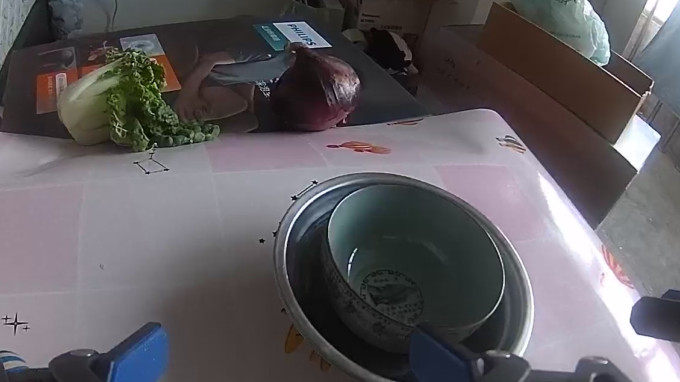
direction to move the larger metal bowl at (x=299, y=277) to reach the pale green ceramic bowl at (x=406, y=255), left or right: right
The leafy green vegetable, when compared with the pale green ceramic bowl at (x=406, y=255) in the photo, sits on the left.
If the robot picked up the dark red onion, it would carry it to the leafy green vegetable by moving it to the left in the frame.
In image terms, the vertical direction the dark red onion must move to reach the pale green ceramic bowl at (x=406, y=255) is down.
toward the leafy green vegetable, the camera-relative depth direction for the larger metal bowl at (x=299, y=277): farther
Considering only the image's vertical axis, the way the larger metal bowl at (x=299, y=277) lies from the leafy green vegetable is down.
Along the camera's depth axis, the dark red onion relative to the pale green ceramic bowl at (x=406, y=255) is farther.
